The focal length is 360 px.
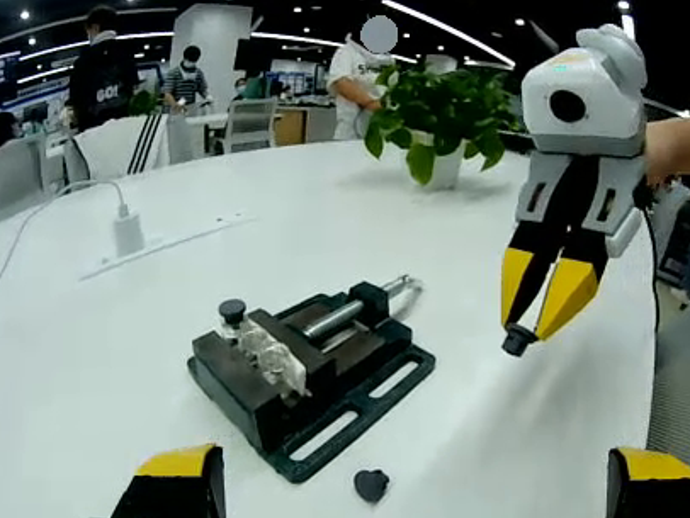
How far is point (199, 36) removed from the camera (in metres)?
4.348

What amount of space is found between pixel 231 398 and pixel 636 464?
195 mm

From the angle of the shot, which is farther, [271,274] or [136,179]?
[136,179]

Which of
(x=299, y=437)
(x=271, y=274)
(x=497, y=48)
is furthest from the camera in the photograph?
(x=497, y=48)

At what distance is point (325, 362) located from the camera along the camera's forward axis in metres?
0.207

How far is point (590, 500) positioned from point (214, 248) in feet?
1.554

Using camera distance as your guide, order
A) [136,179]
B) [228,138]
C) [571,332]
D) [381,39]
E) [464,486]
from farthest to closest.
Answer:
[228,138] > [381,39] > [136,179] > [571,332] > [464,486]

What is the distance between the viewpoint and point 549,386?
0.791 ft

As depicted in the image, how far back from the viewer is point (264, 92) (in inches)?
146.21

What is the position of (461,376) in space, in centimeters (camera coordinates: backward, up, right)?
(-25.7, -9.0, 8.9)

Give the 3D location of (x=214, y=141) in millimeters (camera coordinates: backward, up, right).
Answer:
(-3324, 1184, -1331)

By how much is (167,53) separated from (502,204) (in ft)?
18.405

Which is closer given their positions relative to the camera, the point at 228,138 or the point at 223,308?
the point at 223,308

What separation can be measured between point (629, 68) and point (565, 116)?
0.053 m

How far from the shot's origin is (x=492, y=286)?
39.0cm

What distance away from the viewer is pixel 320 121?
5268mm

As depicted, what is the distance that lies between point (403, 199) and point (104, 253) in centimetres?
53.6

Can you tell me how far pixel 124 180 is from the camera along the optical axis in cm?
84.3

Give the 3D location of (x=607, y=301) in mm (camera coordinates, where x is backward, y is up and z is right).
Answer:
(-369, -47, 333)

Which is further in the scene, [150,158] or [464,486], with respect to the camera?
[150,158]

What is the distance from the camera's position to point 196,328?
0.991ft

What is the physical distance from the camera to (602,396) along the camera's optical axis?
0.224 m

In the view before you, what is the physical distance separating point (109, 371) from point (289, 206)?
0.427 m
